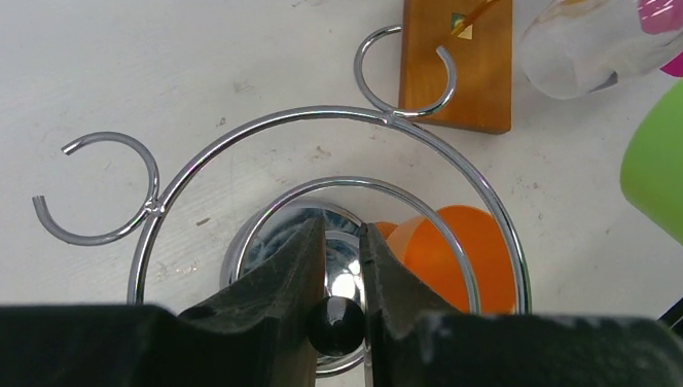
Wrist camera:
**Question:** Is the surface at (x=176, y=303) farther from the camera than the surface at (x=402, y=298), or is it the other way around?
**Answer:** The surface at (x=176, y=303)

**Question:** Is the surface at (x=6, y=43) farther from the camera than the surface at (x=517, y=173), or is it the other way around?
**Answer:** The surface at (x=517, y=173)

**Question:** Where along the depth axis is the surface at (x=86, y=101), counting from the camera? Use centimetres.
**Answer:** 39.1 centimeters

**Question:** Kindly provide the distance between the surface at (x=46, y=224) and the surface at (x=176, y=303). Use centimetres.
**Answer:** 12.3 centimeters

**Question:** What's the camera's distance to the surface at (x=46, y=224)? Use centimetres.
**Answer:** 37.3 centimeters

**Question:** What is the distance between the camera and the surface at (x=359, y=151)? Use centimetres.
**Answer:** 44.1 centimeters

